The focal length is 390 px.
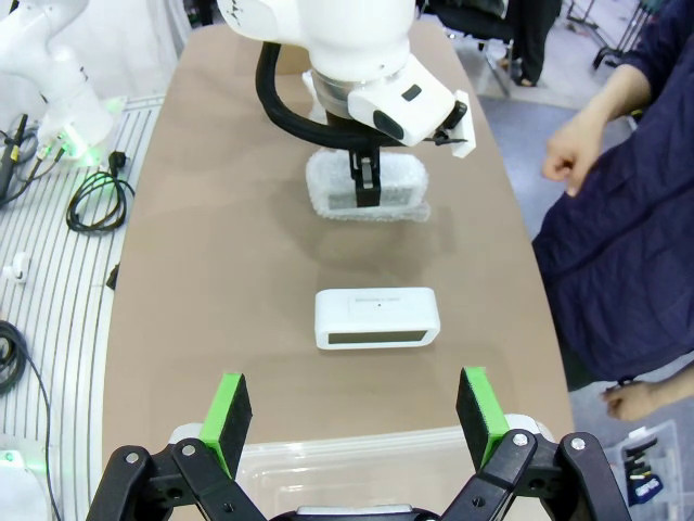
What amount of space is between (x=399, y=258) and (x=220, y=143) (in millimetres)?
345

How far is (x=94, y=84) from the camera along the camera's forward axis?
1.607m

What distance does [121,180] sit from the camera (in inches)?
27.52

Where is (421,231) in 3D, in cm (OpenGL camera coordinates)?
(10.4, 5.1, -54.3)

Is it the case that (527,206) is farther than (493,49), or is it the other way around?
(493,49)

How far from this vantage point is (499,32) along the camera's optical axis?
1.824m

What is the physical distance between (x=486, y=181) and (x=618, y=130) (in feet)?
7.903

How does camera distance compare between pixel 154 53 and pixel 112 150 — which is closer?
pixel 112 150

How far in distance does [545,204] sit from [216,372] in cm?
176.9

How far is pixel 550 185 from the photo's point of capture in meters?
1.804

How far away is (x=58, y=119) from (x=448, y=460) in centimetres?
95.7

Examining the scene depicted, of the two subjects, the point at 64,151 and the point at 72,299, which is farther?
the point at 64,151

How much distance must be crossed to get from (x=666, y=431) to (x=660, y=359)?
122.4cm

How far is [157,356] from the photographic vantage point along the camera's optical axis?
445mm

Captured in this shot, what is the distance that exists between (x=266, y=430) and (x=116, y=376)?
0.206 m

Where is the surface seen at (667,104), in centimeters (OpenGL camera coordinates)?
(43.0, 22.0, -36.9)

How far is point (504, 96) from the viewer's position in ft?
6.920

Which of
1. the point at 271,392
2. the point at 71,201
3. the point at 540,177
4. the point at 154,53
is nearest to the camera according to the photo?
the point at 271,392

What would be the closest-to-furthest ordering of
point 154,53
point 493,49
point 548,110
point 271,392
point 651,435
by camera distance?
1. point 271,392
2. point 651,435
3. point 154,53
4. point 548,110
5. point 493,49

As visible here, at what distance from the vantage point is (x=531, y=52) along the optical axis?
6.812ft

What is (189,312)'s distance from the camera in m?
0.473

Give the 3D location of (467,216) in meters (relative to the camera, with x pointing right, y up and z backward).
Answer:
(0.178, 0.076, -0.559)

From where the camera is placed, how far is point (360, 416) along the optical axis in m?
0.429
